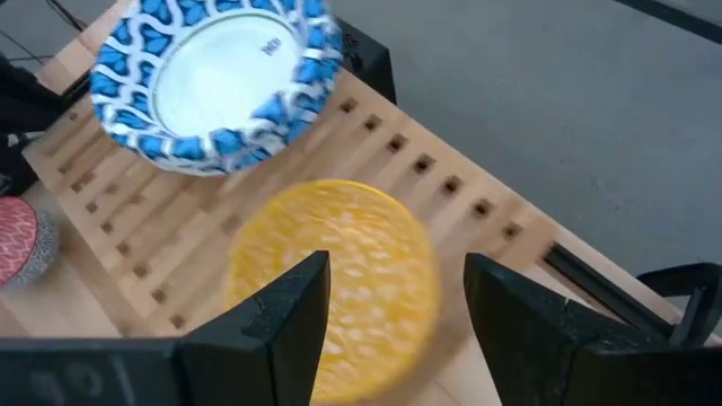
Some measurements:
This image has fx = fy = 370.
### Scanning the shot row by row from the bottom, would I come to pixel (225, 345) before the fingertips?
yes

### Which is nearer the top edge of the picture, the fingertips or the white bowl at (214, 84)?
the white bowl at (214, 84)

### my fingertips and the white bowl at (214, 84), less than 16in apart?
yes

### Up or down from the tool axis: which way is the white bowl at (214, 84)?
up

